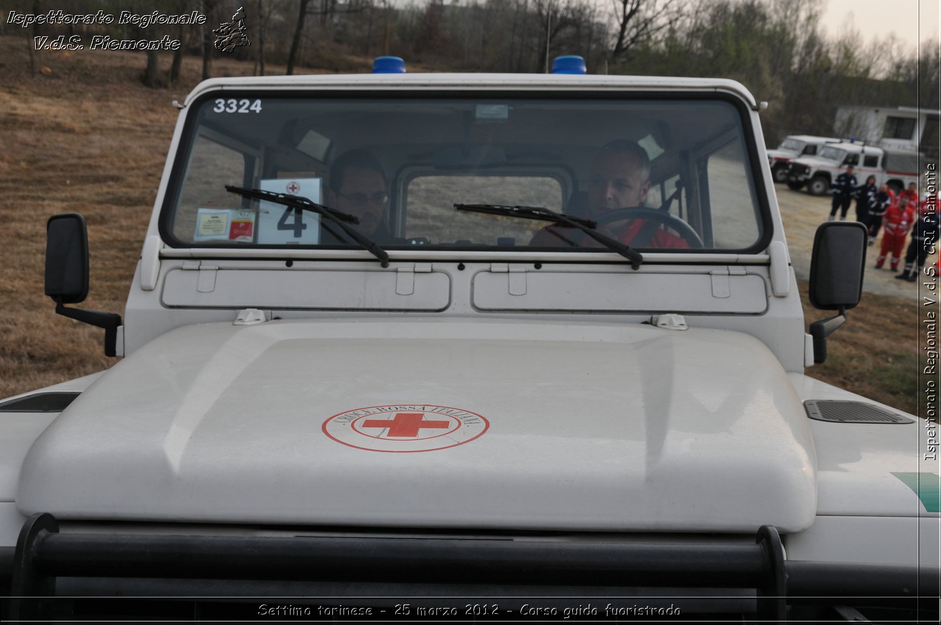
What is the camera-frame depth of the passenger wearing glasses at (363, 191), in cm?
284.0
